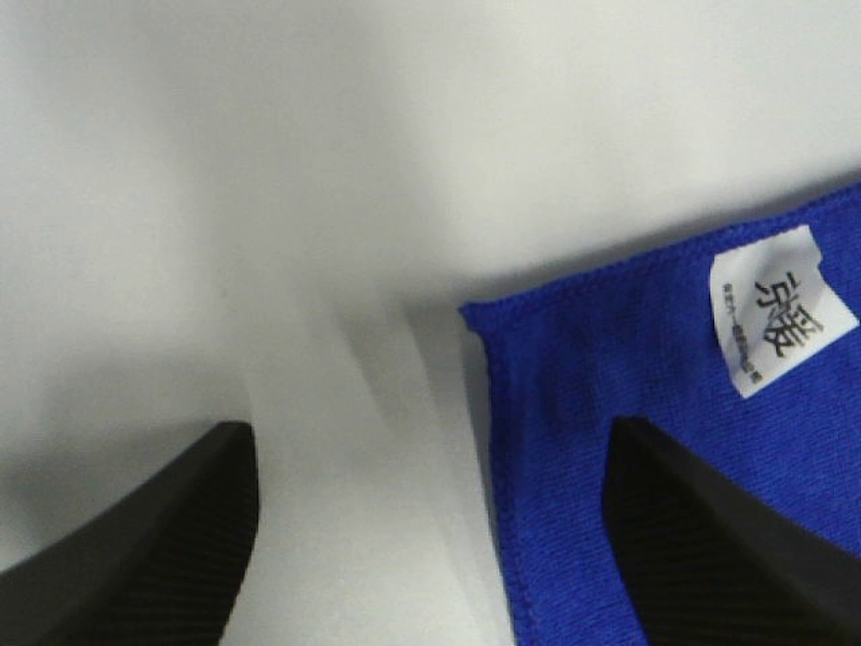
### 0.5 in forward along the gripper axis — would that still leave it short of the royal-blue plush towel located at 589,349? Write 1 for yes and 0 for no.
1

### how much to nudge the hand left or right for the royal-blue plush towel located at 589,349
3.6 cm to the right.

